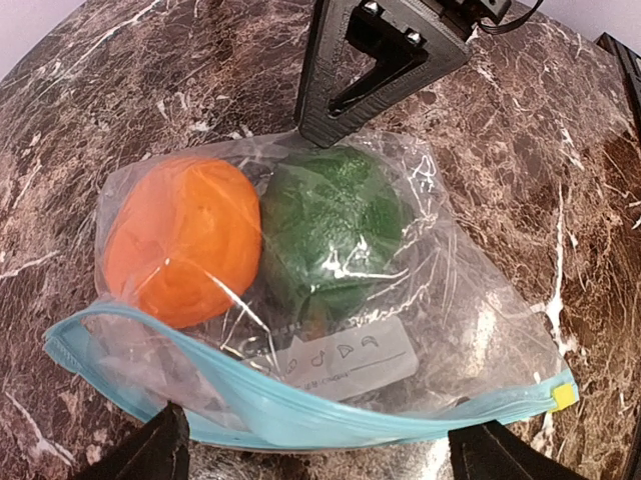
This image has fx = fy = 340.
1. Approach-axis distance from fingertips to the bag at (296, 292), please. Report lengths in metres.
0.054 metres
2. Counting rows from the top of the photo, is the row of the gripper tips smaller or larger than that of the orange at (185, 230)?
larger
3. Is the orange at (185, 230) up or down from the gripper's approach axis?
up
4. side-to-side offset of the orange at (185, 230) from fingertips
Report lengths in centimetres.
5.0 centimetres left
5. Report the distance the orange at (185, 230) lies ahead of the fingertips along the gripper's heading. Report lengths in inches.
2.0 inches
